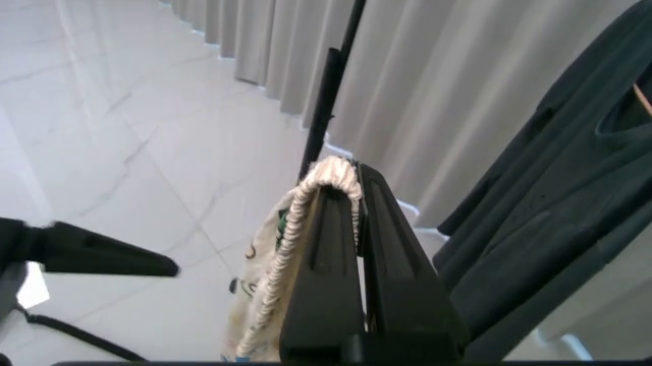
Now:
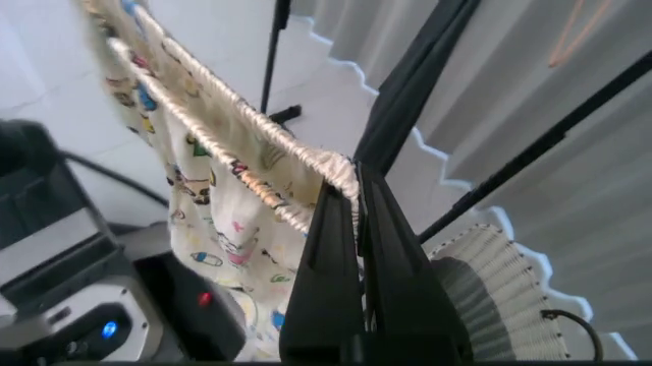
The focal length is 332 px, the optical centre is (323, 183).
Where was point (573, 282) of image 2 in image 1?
out of view
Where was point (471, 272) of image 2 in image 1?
out of view
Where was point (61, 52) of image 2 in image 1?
[63, 188]
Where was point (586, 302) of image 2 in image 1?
out of view
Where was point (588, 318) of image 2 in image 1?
out of view
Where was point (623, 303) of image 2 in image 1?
out of view
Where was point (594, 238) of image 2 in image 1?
out of view
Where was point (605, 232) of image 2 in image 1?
out of view
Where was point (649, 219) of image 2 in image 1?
out of view
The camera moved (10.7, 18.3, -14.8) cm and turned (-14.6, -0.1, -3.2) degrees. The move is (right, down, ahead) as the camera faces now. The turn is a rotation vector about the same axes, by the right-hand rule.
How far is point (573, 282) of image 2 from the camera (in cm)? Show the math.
Same point in image 1: out of view, so can't triangulate
Estimated depth ≈ 124.2 cm
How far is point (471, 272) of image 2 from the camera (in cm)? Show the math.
Same point in image 1: out of view, so can't triangulate
Estimated depth ≈ 88.5 cm
